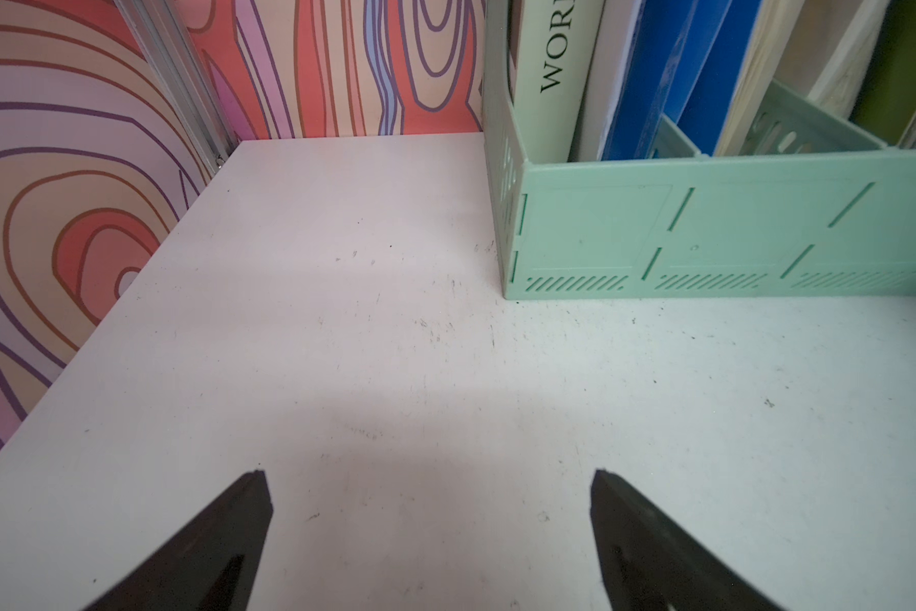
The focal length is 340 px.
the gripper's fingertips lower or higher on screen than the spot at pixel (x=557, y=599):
higher
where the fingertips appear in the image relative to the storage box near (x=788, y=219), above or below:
below
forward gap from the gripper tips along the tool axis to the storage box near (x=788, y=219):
10.7 cm
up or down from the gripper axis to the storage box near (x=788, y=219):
up
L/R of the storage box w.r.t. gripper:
right
